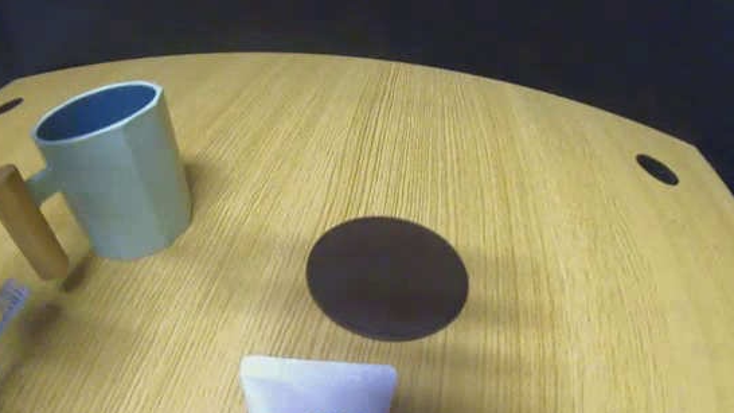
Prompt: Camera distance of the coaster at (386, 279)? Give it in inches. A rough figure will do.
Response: Seen from the camera, the coaster at (386, 279) lies at a depth of 9 inches.

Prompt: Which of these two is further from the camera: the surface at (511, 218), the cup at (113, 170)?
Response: Between the surface at (511, 218) and the cup at (113, 170), the object deeper in the scene is the surface at (511, 218).

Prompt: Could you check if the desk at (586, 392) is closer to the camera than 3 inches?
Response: No.

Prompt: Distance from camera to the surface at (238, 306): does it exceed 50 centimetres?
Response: No.

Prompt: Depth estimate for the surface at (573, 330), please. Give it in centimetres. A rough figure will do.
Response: Relative to the camera, the surface at (573, 330) sits at a depth of 21 centimetres.

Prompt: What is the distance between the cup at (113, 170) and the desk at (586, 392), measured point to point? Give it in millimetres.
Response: The distance of the cup at (113, 170) from the desk at (586, 392) is about 262 millimetres.

